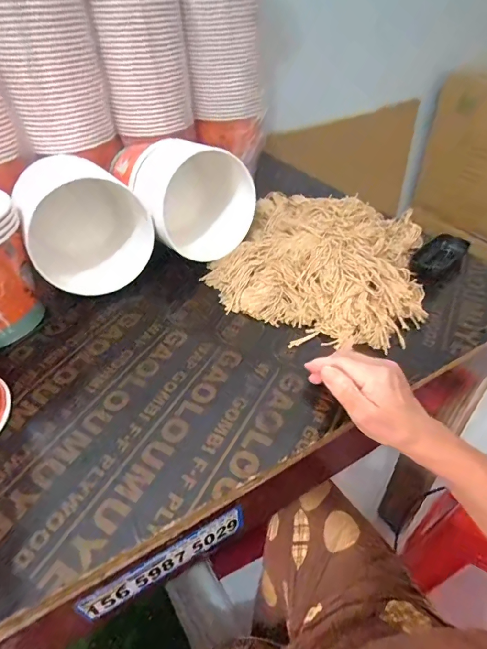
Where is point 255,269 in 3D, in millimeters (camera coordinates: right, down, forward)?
(17, -82, 561)

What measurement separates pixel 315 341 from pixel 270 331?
6.2 cm

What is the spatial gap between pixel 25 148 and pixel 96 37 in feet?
0.691

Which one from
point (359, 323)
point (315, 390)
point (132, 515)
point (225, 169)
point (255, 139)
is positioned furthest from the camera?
point (255, 139)

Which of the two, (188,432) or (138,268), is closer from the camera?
(188,432)

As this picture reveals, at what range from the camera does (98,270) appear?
0.557 metres

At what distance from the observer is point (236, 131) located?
2.565 ft

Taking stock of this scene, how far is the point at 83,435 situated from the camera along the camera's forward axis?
398 millimetres

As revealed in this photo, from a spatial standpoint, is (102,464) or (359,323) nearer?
(102,464)

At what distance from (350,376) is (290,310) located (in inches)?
6.62

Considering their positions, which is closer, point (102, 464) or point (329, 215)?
point (102, 464)

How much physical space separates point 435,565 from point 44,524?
76.5 cm

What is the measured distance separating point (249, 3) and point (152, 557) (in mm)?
750

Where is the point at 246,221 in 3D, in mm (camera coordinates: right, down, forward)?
(4, -164, 606)

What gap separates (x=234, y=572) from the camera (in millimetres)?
975

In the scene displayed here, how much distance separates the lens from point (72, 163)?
55.7 cm

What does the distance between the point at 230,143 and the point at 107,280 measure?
1.448 feet

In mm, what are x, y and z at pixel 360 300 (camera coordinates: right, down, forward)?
(151, -31, 492)

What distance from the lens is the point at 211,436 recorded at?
0.388 metres

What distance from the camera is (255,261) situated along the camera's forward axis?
570 mm

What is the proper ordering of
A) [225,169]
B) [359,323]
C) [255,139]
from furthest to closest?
[255,139] → [225,169] → [359,323]

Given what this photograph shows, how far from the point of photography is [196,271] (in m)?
0.586

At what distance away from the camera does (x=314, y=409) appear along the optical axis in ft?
1.353
